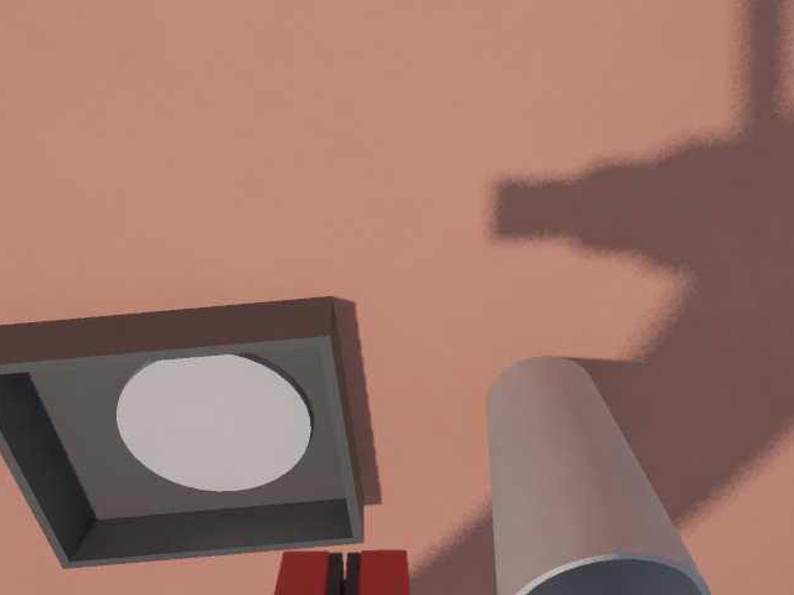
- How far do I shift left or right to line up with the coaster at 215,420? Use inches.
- Best guess: 2.9 in left.
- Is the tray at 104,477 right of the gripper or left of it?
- Left, that's it.
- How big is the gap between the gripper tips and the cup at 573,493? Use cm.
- Close to 14.6 cm.
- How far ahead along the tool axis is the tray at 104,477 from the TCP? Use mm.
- 183 mm from the fingertips.
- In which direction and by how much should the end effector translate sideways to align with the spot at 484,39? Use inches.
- I'd say 1.5 in right.
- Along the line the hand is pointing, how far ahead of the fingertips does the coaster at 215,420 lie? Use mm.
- Close to 177 mm.
